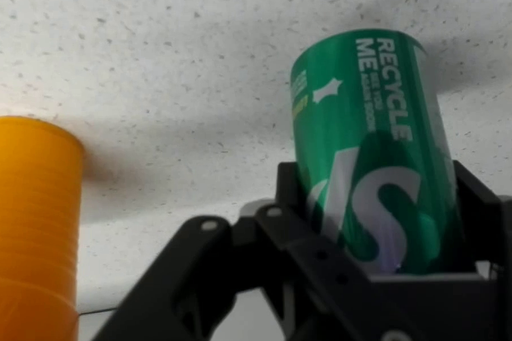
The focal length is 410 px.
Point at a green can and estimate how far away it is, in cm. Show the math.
Pixel: (366, 115)
Edges: (299, 170), (447, 142)
Size in the image = √((447 - 299)² + (170 - 142)²) = 151 px
Physical size ≈ 5.2 cm
Distance from the camera = focal length × physical size / size in the image = 410 × 5.2 / 151 = 14.1 cm
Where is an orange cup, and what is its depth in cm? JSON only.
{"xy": [0, 211], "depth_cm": 17.7}
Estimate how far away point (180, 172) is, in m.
0.270
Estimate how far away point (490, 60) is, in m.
0.219
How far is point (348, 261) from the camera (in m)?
0.091
